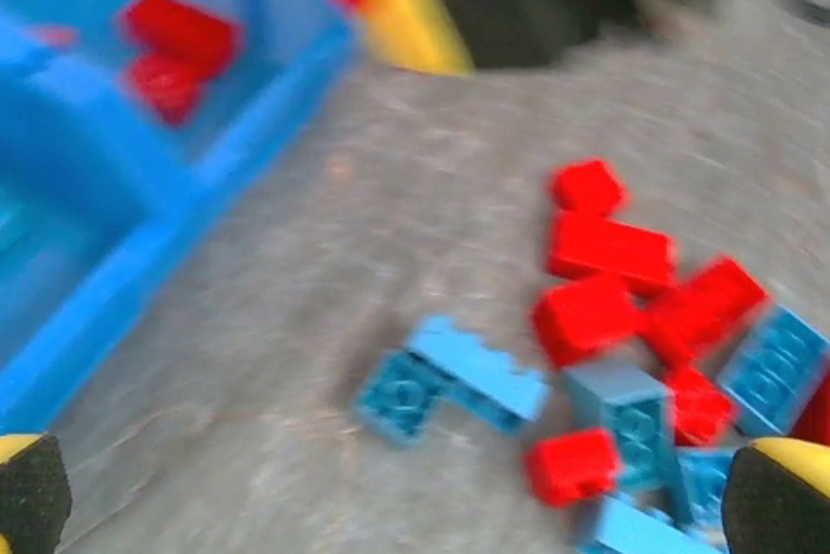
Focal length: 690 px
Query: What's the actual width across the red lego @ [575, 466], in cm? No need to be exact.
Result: 4
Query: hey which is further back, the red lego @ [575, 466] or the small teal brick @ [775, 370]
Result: small teal brick
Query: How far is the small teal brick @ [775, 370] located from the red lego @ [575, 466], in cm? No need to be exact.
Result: 13
